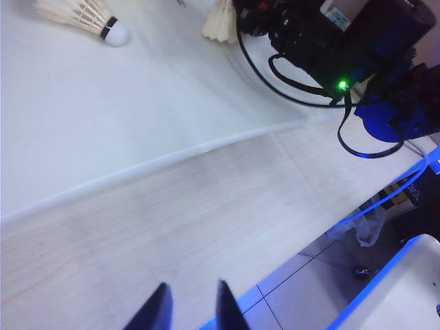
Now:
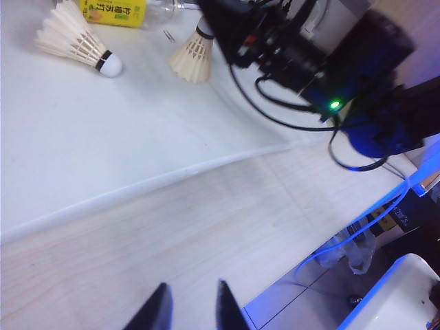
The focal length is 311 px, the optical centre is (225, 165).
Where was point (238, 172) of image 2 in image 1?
[250, 149]
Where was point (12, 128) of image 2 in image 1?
[14, 103]
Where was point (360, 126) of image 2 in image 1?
moved
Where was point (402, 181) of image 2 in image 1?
[420, 158]
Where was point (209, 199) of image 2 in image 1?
[220, 176]
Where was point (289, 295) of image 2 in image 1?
[296, 264]
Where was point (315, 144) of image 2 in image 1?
[330, 121]
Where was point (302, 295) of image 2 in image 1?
[307, 265]
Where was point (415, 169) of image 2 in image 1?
[435, 146]
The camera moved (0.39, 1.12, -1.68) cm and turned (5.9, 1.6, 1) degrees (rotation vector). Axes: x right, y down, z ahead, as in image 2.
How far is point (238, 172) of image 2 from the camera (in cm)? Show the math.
Match in image 1: (250, 149)
Lens distortion: small
With the camera's turn undone = (250, 149) rotated by (-5.9, -1.6, -1) degrees = (241, 181)
Disparity in y = 181 − 172 = 9 px, too small to triangulate
Depth ≈ 45.8 cm
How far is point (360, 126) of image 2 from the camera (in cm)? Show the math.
Match in image 1: it moved, so can't triangulate
Depth ≈ 34.1 cm
